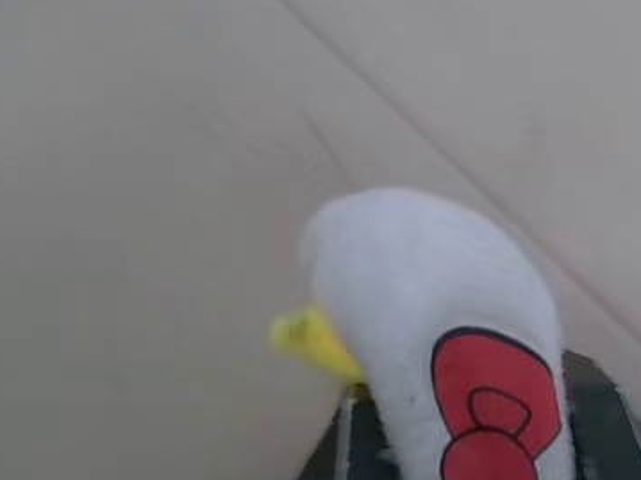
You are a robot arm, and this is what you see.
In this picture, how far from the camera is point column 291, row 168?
Roughly 5.1 inches from the viewpoint.
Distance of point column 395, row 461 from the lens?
Depth: 2.5 inches.
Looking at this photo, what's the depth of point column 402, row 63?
5.7 inches from the camera.
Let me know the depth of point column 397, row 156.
5.3 inches from the camera.
